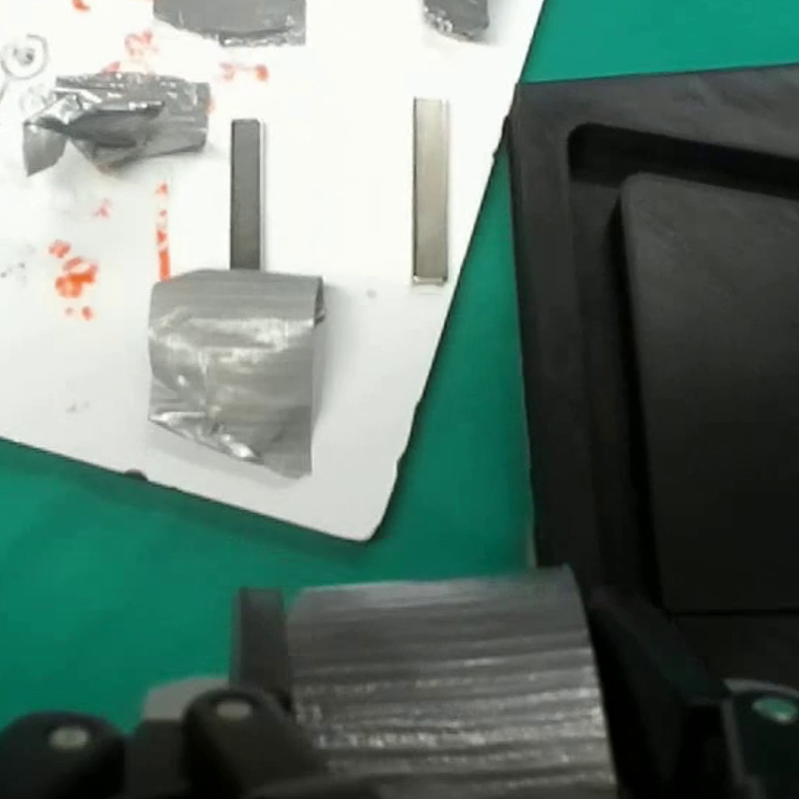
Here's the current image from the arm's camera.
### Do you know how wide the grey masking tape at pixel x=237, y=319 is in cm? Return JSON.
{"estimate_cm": 4.7}

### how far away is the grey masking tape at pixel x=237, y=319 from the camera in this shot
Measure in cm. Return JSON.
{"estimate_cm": 30.1}

